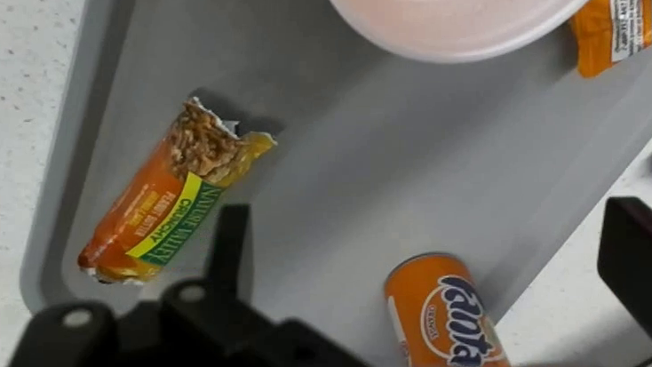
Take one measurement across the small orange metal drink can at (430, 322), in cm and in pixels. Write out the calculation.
Actual size ≈ 5.3 cm
Edge pixels: (396, 336), (480, 303)
Size in the image = √((480 - 396)² + (336 - 303)²) = 90 px
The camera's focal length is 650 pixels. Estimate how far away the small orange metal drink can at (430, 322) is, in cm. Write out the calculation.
Depth = focal length × actual size / size in the image = 650 × 5.3 / 90 = 38.3 cm
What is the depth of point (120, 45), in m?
0.307
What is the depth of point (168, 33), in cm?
30.6
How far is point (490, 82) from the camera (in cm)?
34.6
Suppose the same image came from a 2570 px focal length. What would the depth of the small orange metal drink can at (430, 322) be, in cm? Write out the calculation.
Depth = focal length × actual size / size in the image = 2570 × 5.3 / 90 = 151.3 cm
